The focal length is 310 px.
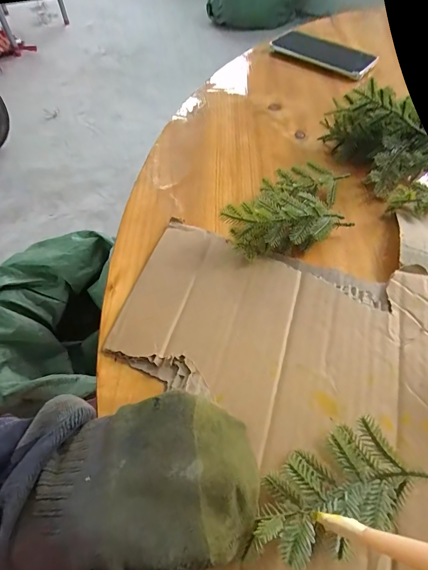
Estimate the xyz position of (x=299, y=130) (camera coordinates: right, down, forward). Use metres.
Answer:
(0.113, -0.203, 0.408)

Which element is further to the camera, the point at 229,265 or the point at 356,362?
the point at 229,265

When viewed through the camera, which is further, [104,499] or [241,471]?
[241,471]

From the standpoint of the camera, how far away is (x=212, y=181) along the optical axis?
0.354 meters

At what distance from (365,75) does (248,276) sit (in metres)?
0.436

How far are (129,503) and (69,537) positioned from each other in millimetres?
28

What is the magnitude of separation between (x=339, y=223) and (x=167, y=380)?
8.63 inches

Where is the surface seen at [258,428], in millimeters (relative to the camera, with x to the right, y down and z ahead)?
(30, 96, 209)

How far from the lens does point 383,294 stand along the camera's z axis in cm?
26.2

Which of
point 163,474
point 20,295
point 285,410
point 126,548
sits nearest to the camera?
point 126,548

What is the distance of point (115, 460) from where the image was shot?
0.166 metres

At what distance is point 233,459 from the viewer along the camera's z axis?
175mm

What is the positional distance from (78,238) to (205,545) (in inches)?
33.17

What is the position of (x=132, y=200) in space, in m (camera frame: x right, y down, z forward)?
(-0.088, -0.092, 0.337)

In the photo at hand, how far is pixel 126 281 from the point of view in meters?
0.282

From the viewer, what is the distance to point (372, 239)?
30.8 centimetres

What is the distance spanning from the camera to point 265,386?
0.732 ft

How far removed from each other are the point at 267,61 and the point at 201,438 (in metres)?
0.585

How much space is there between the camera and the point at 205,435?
0.597ft

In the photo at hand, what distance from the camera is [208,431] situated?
184 mm

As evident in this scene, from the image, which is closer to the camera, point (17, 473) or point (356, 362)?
point (17, 473)

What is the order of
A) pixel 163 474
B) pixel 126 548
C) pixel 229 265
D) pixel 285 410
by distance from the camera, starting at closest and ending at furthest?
pixel 126 548
pixel 163 474
pixel 285 410
pixel 229 265

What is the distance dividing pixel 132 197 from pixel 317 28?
0.529 metres
